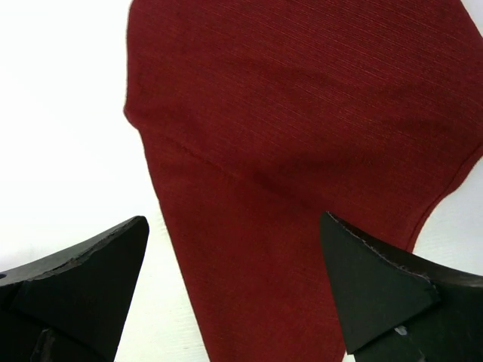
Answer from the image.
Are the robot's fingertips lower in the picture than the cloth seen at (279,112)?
yes
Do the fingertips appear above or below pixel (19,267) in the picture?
above
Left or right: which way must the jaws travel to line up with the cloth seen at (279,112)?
right
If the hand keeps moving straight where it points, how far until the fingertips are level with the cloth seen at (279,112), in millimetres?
about 104 mm
